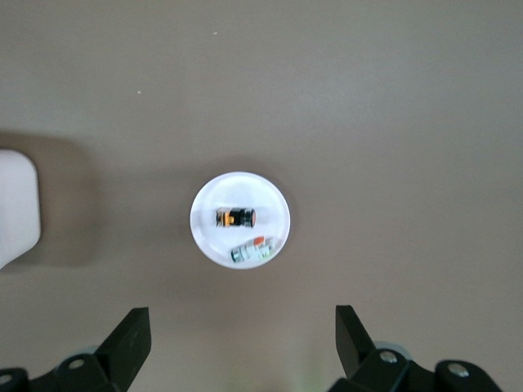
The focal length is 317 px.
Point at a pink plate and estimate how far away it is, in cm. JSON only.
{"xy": [208, 237], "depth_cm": 60.3}
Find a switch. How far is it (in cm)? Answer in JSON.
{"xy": [235, 216], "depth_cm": 57.0}
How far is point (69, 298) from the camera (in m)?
0.647
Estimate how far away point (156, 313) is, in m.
0.648
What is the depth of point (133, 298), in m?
0.643
